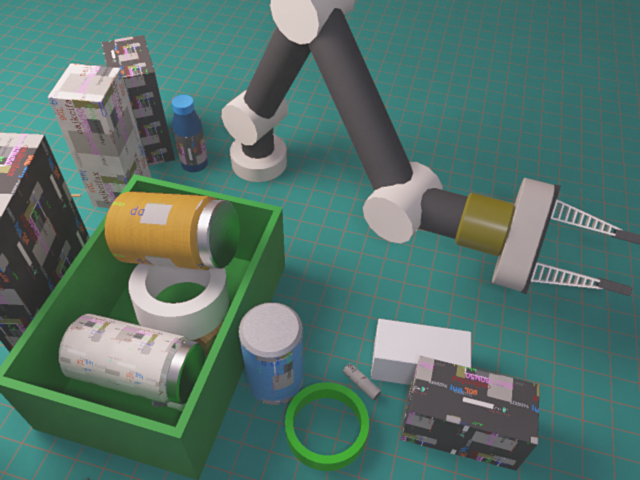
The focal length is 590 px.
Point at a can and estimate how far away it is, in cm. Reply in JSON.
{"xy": [272, 352], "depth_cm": 59.7}
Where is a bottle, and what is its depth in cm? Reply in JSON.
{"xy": [189, 134], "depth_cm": 87.4}
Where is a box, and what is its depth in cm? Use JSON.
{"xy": [99, 130], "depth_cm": 76.1}
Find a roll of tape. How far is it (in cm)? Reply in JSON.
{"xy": [180, 315], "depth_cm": 65.8}
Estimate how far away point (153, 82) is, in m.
0.832
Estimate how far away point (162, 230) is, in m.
0.640
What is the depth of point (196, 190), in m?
0.741
